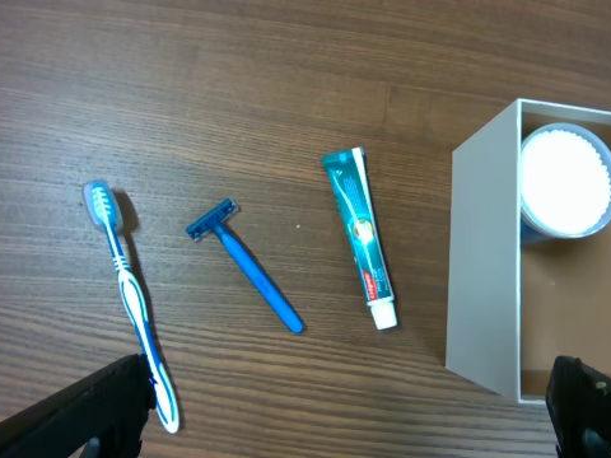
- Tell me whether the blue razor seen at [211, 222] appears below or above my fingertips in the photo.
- above
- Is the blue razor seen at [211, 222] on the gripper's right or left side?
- left
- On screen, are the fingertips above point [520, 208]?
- no
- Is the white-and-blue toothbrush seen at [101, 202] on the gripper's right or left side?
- left
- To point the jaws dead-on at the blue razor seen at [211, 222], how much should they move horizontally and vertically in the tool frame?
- 10.3cm left, then 5.7cm down
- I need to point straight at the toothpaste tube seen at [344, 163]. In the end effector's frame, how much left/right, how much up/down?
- 0.6cm left, then 2.6cm down
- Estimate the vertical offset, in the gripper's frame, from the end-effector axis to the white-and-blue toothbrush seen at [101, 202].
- 3.6cm down
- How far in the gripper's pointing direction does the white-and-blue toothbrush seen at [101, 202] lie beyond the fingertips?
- 19.3cm
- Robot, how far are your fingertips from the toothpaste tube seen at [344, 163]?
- 25.3cm
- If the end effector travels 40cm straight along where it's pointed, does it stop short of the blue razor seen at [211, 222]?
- no
